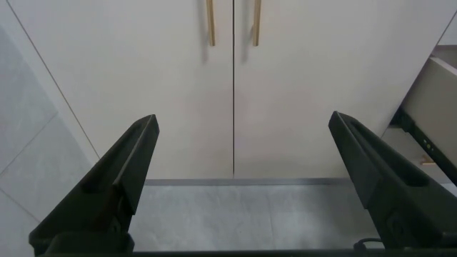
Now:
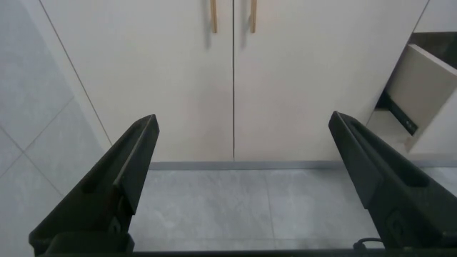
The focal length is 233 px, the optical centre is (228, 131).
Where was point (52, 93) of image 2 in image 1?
[30, 111]
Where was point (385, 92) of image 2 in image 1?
[402, 109]
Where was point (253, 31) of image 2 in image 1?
[256, 44]
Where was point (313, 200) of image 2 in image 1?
[319, 219]
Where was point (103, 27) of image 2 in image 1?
[85, 38]
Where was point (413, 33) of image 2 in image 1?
[437, 45]
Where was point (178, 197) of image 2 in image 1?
[173, 216]
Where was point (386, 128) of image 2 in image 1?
[400, 145]
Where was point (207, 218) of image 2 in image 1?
[205, 239]
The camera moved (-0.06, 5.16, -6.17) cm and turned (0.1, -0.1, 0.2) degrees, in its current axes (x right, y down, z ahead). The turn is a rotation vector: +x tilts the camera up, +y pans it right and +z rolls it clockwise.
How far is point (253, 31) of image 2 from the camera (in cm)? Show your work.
In image 1: (256, 44)
Lens distortion: small
Without the rotation = (256, 44) rotated by (-0.1, 0.1, -0.2) degrees = (256, 44)
Shift in y = 44 - 31 = 13 px
Pixels from centre = 44 - 131 = -87 px
Depth = (focal length * move down - pixels from centre * move ahead) / shift = (233 * 5.16 - (-87) * (-6.17)) / 13 = (1202.28 - 536.79) / 13 = 665.49 / 13 = 51.2 cm
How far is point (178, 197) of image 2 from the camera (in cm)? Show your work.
In image 1: (173, 216)
Lens distortion: small
Without the rotation = (173, 216) rotated by (-0.1, 0.1, -0.2) degrees = (174, 217)
Shift in y = 217 - 197 = 20 px
Pixels from centre = 217 - 131 = 86 px
Depth = (focal length * move down - pixels from centre * move ahead) / shift = (233 * 5.16 - 86 * (-6.17)) / 20 = (1202.28 - (-530.62)) / 20 = 1732.9 / 20 = 86.6 cm
